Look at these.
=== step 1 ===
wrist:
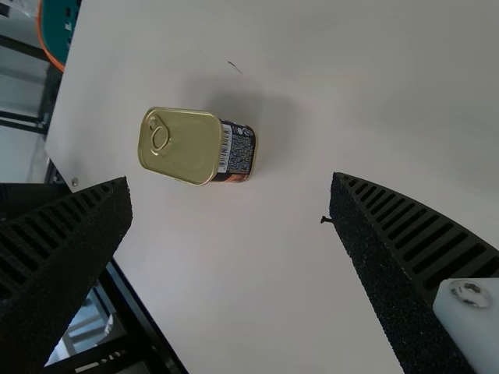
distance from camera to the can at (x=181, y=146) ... 9.9 inches
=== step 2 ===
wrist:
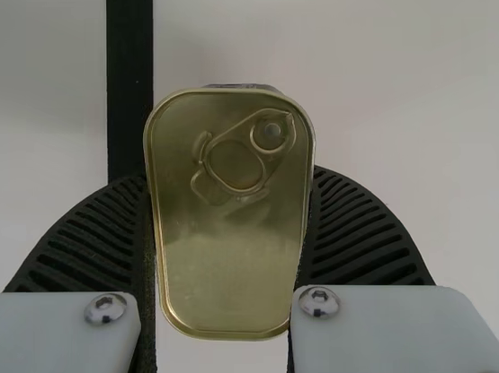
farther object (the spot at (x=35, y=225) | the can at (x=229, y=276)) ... the spot at (x=35, y=225)
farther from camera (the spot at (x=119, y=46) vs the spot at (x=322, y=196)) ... the spot at (x=119, y=46)
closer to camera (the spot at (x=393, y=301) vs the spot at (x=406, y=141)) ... the spot at (x=393, y=301)
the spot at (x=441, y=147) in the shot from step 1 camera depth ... 7.0 inches
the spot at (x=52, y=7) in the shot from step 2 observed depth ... 7.4 inches
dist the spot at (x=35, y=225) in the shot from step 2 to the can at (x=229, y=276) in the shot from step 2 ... 5.2 inches
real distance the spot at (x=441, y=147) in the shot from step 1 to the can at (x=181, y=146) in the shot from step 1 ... 7.3 inches
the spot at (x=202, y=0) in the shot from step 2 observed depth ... 7.9 inches
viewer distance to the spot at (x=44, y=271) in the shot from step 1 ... 2.8 inches
